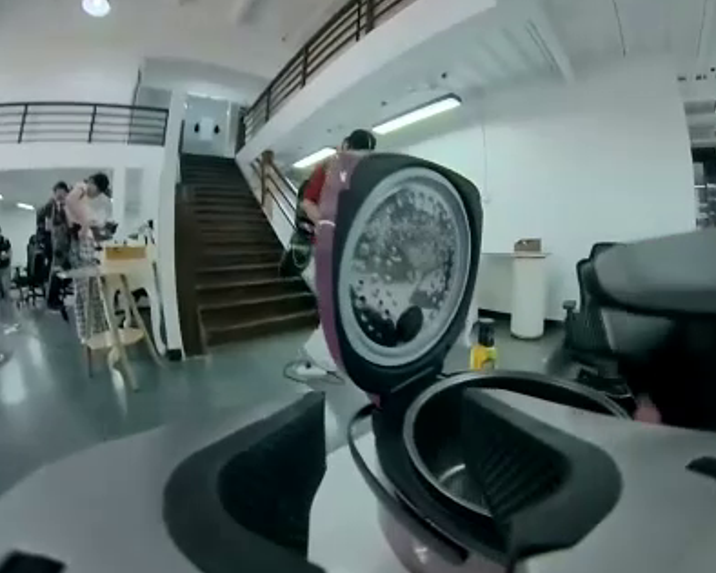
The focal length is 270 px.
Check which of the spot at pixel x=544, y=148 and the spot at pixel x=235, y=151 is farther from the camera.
The spot at pixel x=235, y=151
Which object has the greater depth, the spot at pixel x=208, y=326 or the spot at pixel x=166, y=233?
The spot at pixel x=208, y=326
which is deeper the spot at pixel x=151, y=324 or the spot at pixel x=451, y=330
The spot at pixel x=151, y=324
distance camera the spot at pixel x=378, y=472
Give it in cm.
22 cm
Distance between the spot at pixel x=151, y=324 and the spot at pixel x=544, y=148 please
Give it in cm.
366 cm
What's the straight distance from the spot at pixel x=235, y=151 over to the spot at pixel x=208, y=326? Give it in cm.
431 cm
